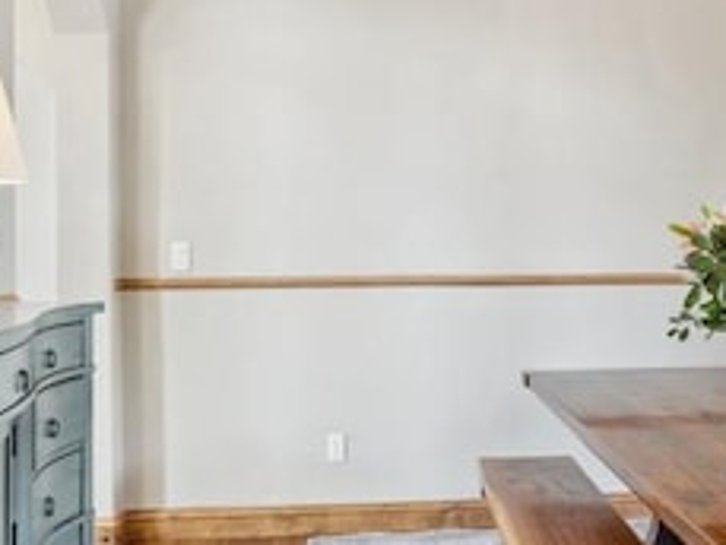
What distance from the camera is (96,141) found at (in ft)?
12.6

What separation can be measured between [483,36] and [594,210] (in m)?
0.83

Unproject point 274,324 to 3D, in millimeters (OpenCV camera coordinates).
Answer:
(-320, 204, 3927)

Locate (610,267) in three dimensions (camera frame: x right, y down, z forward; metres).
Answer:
(1.02, -0.02, 3.89)

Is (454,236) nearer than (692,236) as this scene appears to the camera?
No

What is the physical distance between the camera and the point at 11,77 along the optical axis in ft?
9.59

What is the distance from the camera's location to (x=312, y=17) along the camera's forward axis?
3.91 meters

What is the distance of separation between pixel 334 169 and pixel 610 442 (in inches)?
82.2

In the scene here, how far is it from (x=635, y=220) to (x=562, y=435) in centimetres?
93

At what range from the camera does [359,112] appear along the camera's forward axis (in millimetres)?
3902

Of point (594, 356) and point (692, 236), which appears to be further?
point (594, 356)

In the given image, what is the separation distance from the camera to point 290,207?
3917mm

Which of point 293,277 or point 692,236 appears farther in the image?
point 293,277

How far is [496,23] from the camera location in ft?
12.8

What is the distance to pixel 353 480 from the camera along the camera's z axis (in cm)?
393

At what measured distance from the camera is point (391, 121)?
3901 millimetres

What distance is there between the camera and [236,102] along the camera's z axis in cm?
392

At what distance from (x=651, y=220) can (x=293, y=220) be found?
144cm

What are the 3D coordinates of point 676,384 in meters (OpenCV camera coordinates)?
(0.92, 0.33, 2.74)

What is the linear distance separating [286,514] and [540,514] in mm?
1684

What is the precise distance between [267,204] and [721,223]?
2.25 m
